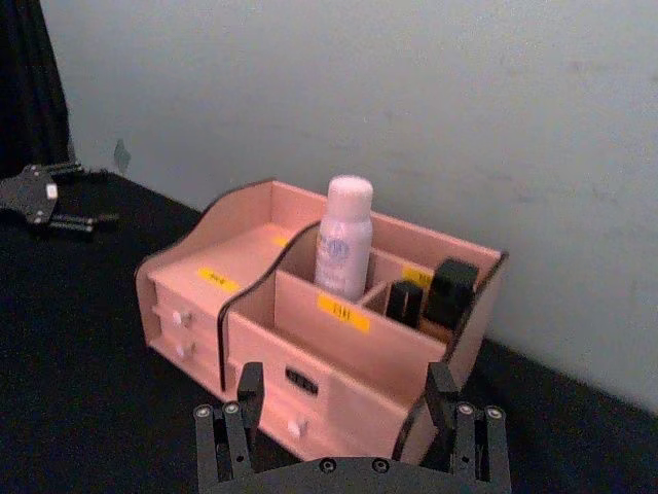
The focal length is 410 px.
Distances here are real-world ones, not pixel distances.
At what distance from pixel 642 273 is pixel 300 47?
43.9cm

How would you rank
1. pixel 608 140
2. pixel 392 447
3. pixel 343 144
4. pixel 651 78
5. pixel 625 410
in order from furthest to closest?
pixel 343 144, pixel 625 410, pixel 608 140, pixel 651 78, pixel 392 447

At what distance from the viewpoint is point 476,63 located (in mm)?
387

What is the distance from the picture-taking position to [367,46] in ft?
1.468

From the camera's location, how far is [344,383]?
26.8 cm

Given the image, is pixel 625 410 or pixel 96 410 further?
pixel 625 410

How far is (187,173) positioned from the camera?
0.729 meters

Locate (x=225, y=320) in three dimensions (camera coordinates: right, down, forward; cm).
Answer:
(-8.1, 5.9, 32.4)

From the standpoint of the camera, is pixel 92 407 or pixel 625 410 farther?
pixel 625 410

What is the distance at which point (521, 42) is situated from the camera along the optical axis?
1.178ft

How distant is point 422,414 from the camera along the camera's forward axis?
247mm

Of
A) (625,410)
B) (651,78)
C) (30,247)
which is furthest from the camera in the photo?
(30,247)

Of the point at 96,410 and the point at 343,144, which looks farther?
the point at 343,144

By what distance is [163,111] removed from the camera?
0.711 m

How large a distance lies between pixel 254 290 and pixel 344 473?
25.0 cm

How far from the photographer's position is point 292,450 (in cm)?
31.5

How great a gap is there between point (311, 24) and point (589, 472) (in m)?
0.523

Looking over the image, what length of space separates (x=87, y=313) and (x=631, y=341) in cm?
56.2

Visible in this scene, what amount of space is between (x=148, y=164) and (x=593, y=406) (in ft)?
2.619

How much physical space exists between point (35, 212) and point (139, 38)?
446mm

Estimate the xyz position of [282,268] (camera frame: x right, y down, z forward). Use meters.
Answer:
(-0.040, 0.019, 0.366)

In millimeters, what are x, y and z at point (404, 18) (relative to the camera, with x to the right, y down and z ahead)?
(80, -235, 413)

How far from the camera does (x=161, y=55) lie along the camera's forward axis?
663 millimetres
